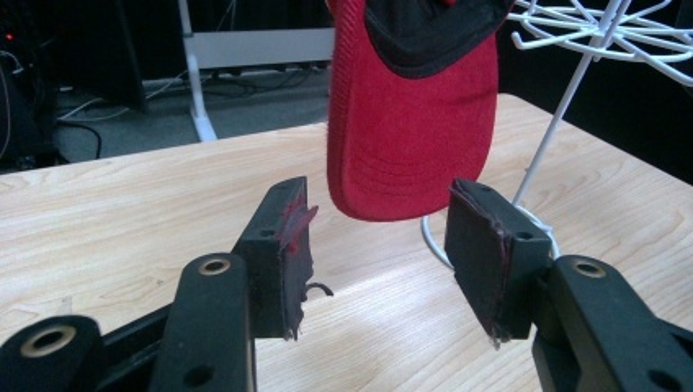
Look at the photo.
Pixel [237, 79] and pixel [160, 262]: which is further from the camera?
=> Pixel [237, 79].
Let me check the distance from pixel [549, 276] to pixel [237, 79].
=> Roughly 222.4cm.
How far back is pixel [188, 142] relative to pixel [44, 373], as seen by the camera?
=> Roughly 146.8cm.
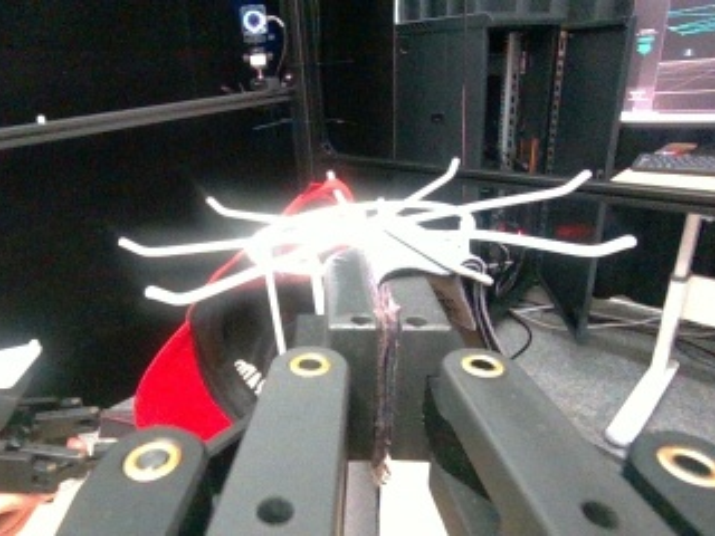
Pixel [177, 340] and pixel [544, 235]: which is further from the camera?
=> Pixel [544, 235].
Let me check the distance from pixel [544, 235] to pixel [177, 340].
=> Roughly 194.9cm.
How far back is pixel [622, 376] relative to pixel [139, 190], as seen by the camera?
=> Roughly 46.9cm.
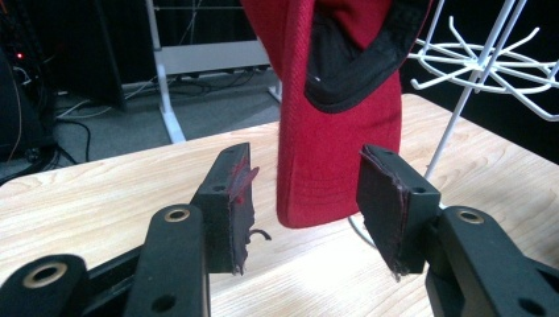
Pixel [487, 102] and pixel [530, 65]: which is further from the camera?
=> Pixel [487, 102].
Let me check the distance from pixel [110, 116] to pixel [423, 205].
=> Roughly 188.2cm.
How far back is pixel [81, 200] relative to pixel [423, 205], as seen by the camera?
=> Roughly 27.3cm.
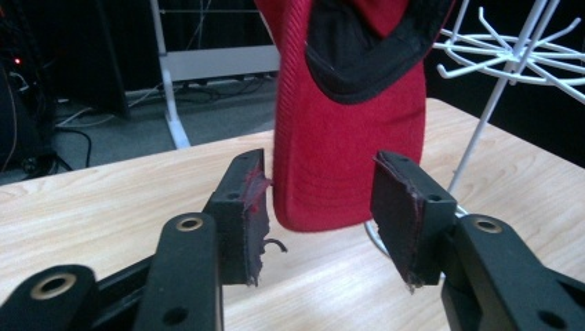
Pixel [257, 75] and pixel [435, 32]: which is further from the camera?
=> Pixel [257, 75].
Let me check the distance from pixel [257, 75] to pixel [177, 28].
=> Roughly 68.5cm.
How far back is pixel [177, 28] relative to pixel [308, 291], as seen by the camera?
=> Roughly 135.7cm.
